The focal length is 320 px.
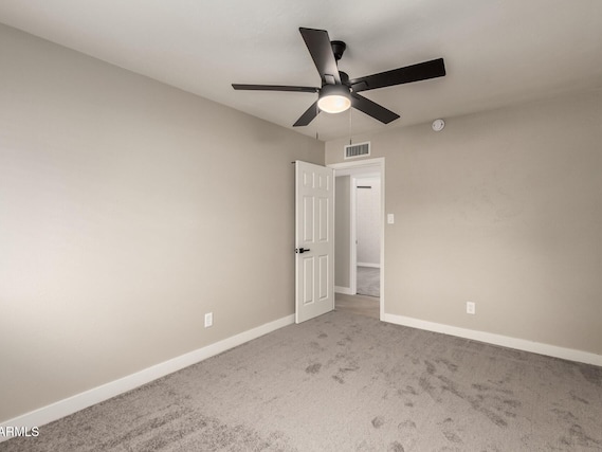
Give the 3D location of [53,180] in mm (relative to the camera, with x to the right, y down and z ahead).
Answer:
(-1668, -307, 2135)

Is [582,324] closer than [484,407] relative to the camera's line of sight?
No

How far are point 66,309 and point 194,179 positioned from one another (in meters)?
1.43

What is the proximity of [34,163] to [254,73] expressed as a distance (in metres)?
1.66

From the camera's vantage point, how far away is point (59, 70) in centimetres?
217

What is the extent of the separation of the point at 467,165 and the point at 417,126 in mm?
777

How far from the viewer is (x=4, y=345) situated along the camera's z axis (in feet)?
6.36

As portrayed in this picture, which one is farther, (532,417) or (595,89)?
(595,89)

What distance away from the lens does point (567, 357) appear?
2.97m

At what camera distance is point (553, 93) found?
115 inches

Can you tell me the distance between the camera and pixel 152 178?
106 inches

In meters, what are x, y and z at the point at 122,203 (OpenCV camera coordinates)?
(-1.40, -0.17, 2.49)

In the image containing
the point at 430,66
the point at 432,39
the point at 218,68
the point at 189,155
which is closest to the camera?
the point at 430,66

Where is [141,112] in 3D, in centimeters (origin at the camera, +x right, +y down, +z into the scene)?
(-132, -93, 261)

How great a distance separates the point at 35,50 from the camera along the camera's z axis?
6.78ft

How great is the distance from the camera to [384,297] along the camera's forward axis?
4120 mm

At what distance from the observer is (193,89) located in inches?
113

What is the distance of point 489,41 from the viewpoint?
2.10 meters

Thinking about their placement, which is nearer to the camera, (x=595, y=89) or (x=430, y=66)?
(x=430, y=66)

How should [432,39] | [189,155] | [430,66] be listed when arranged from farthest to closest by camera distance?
1. [189,155]
2. [432,39]
3. [430,66]

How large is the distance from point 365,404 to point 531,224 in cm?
242

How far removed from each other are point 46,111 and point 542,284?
4392mm

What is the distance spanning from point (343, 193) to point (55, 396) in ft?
16.3
